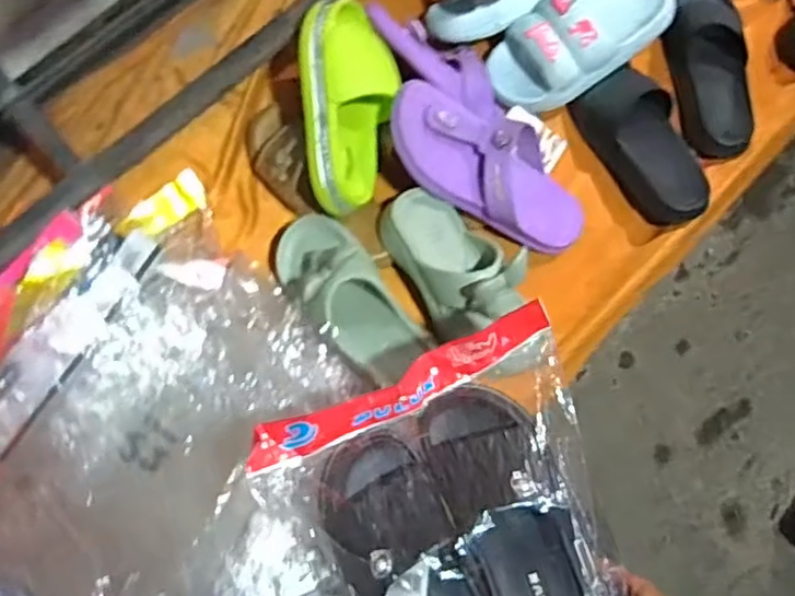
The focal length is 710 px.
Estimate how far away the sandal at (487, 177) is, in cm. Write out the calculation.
Edges: (392, 110), (584, 221)
Physical size ~ 25.4 cm
Size in pixels = sqrt((584 - 392)**2 + (221 - 110)**2) = 222 px
Distance from the camera = focal length * physical size / size in pixels = 710 * 25.4 / 222 = 81.2 cm
